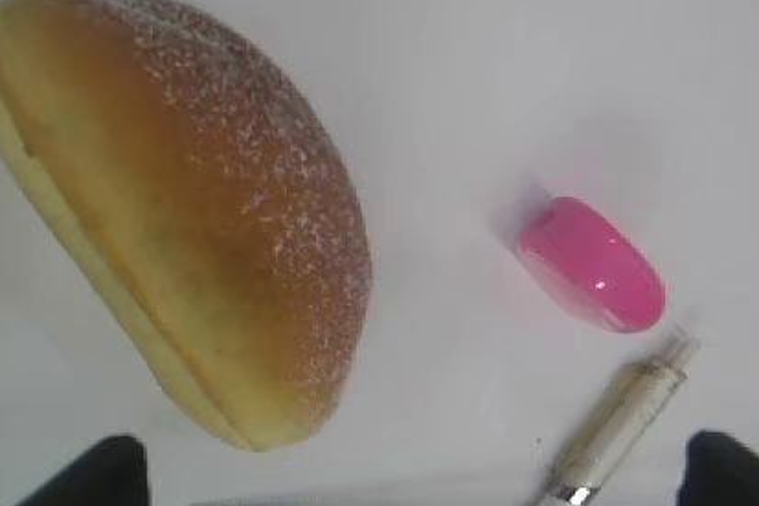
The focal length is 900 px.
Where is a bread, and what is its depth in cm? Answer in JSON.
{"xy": [169, 153], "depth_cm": 17.3}
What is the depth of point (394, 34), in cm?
24.3
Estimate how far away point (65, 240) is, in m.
0.183
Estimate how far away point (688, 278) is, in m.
0.278
